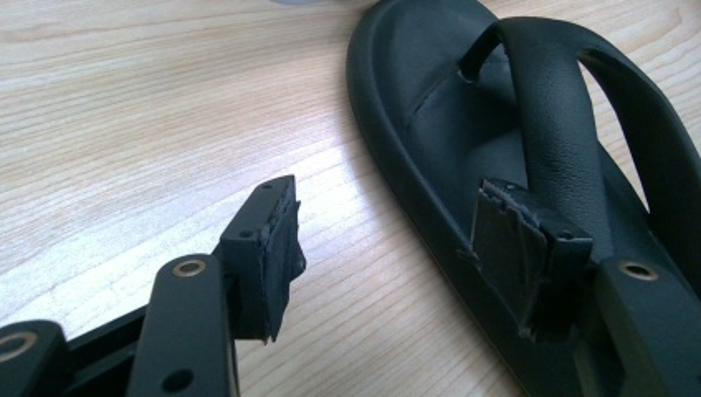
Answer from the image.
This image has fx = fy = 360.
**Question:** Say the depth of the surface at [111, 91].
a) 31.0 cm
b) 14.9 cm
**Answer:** b) 14.9 cm

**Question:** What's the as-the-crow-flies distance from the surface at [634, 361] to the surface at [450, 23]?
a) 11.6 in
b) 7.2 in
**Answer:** b) 7.2 in

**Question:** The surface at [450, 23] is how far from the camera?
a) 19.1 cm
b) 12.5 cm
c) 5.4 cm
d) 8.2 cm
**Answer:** a) 19.1 cm

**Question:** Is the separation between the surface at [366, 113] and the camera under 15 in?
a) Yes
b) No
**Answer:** a) Yes

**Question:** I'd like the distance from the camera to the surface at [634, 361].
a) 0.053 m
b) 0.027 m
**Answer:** a) 0.053 m

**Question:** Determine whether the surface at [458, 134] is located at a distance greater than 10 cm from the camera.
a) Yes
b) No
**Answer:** a) Yes

